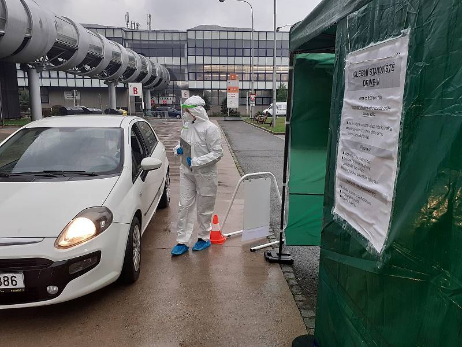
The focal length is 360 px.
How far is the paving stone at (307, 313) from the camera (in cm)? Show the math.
Edge pixels: (300, 312), (314, 313)
True span ~ 13.8 cm
Span in the image = sqrt((314 - 300)**2 + (313 - 312)**2) = 14 px
Distance = focal length * true span / span in the image = 360 * 13.8 / 14 = 354.9 cm
